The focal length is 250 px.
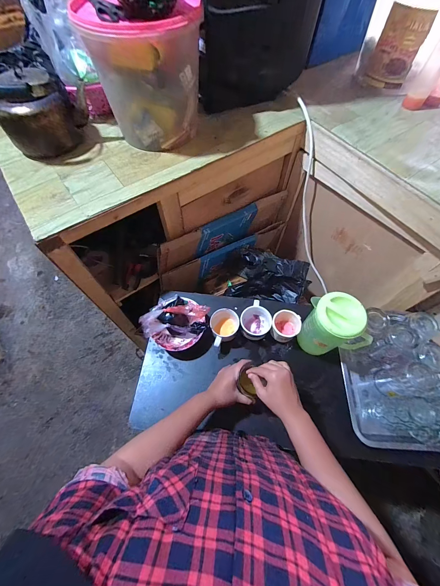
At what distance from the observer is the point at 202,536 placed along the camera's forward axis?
0.210 metres

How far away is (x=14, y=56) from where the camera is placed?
24.15 inches

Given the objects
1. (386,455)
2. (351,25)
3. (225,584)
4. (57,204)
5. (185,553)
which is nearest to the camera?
(225,584)

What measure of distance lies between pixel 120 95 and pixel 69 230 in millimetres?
323

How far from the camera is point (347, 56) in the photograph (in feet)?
2.990

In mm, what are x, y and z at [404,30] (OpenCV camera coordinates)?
(504, -718, 678)

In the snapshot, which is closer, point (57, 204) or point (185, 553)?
point (185, 553)

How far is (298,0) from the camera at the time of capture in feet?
1.888

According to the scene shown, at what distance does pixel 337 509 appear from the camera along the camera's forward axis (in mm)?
272

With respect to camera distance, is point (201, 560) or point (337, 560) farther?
point (337, 560)

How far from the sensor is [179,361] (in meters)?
0.712

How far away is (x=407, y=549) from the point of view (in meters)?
1.163

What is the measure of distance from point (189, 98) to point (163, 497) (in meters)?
0.741

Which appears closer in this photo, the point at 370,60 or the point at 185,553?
the point at 185,553

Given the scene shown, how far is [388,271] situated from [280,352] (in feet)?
1.431

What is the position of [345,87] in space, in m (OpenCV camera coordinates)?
(0.416, -0.680, 0.822)

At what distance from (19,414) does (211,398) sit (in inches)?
57.51

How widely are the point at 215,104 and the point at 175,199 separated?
31.4cm

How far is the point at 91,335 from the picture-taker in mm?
1536

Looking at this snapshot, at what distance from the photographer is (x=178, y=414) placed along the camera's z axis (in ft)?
1.613

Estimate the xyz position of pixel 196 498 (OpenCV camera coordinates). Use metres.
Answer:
(-0.023, 0.202, 0.244)

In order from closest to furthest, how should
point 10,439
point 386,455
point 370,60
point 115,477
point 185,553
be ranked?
1. point 185,553
2. point 115,477
3. point 386,455
4. point 370,60
5. point 10,439

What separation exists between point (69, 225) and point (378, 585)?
67.9 cm
